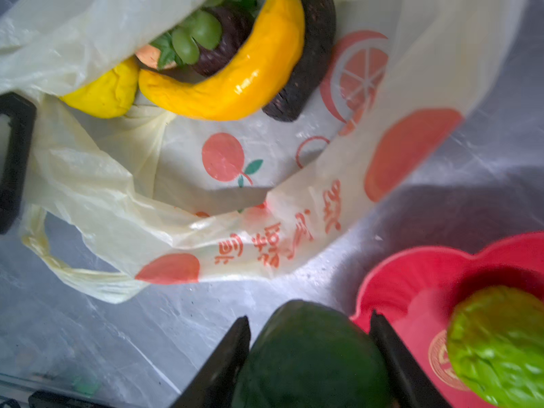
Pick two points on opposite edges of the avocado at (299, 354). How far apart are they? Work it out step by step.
Actual size ≈ 4.4 cm
Endpoints: (249, 354), (380, 354)
Size in the image = 380 - 249 = 131 px
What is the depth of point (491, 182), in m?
0.179
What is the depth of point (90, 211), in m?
0.186
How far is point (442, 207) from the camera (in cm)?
18.9
